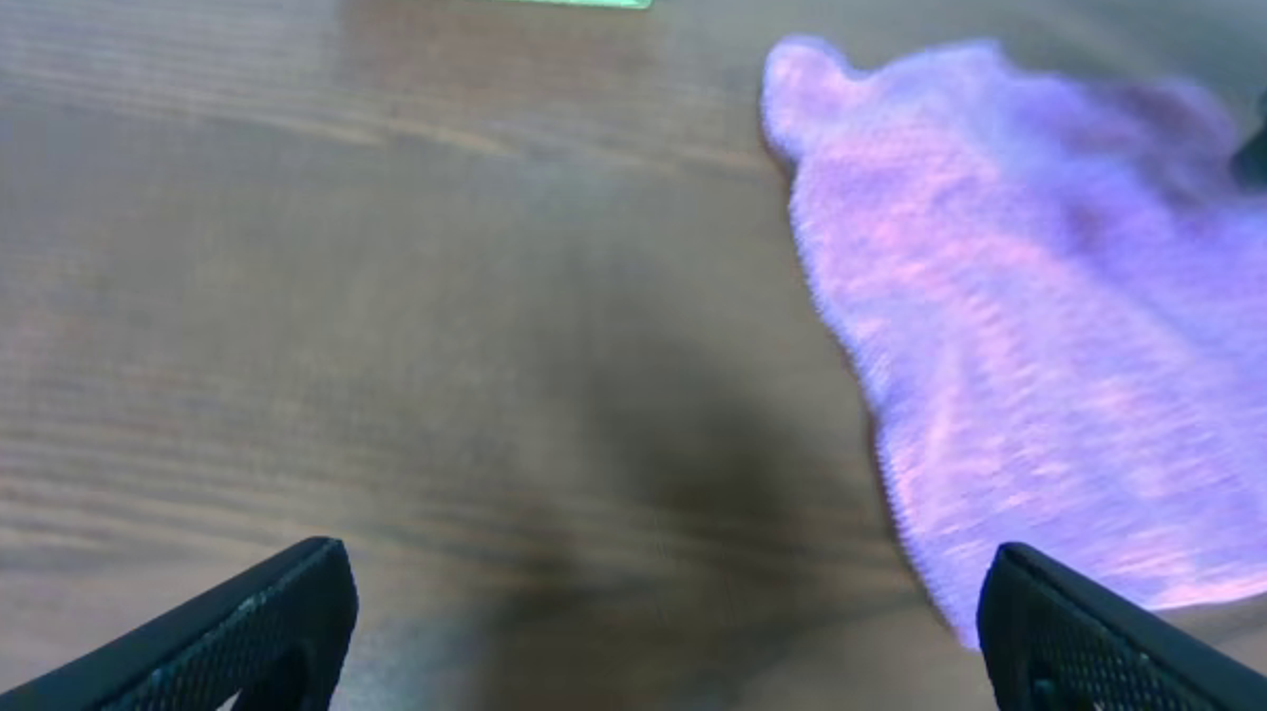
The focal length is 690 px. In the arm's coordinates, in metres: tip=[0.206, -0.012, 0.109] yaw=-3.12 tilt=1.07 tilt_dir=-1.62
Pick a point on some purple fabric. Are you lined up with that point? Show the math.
Purple fabric: at (1073, 300)
Spot straight below the gripper: (599, 692)
Offset right in the image ≈ 0.197 m
Offset up in the image ≈ 0.156 m
Image right, in the arm's axes = (cos(yaw), sin(yaw)) = (cos(-3.12), sin(-3.12)) = (-1.000, -0.022)
Image up, in the arm's axes = (-sin(yaw), cos(yaw)) = (0.022, -1.000)
Move = offset right × image right + offset up × image up = 0.197 × (-1.000, -0.022) + 0.156 × (0.022, -1.000) = (-0.194, -0.160) m
New position = tip + move = (0.206, -0.012) + (-0.194, -0.160) = (0.012, -0.172) m
Distance to move = √((-0.194)² + (-0.160)²) = 0.251 m
Lined up (within 0.02 m)? 0.251 ≥ 0.02, so no
